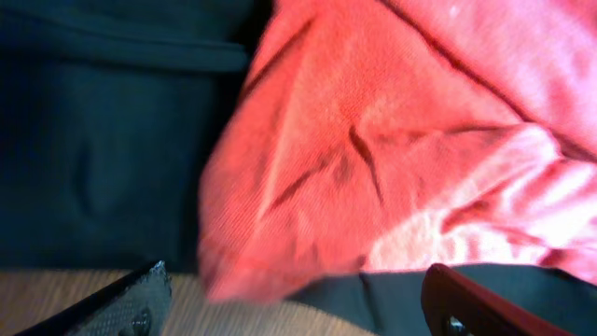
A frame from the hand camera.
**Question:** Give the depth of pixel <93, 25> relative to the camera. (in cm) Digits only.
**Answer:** 9.8

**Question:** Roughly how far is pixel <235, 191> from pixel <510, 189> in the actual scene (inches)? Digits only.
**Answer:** 4.7

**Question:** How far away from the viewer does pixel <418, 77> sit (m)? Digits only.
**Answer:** 0.121

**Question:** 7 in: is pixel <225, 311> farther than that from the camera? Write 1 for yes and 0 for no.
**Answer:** 0

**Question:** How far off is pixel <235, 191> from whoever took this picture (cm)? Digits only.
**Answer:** 10.9

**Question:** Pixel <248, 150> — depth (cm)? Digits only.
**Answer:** 10.9

